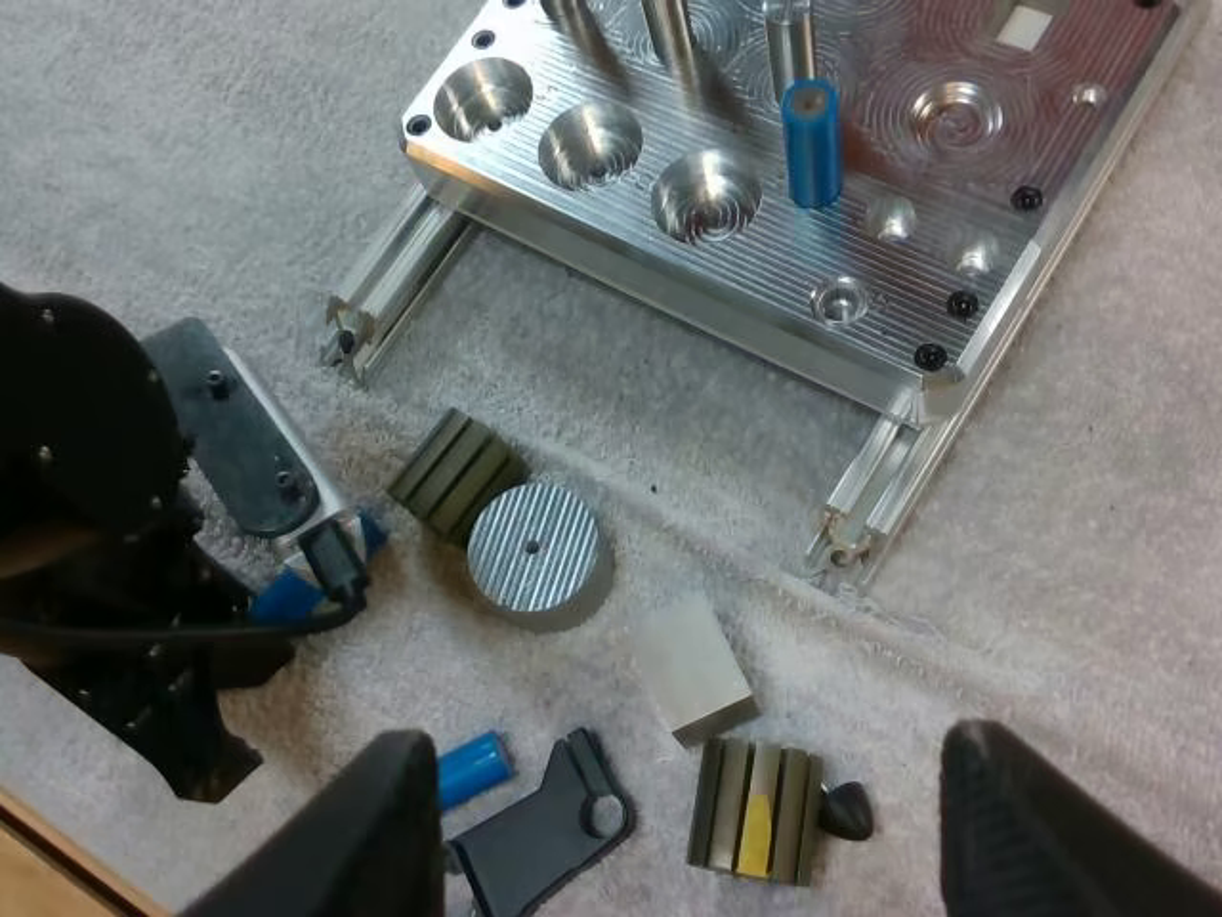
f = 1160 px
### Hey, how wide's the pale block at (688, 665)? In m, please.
Just about 0.031 metres.

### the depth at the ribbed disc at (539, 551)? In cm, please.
Roughly 41.8 centimetres from the viewpoint.

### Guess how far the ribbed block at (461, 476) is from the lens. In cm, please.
43.0 centimetres from the camera.

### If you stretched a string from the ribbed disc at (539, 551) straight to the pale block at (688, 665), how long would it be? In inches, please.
It comes to 2.8 inches.

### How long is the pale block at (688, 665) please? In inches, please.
close to 1.8 inches

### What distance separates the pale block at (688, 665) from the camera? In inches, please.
Close to 15.2 inches.

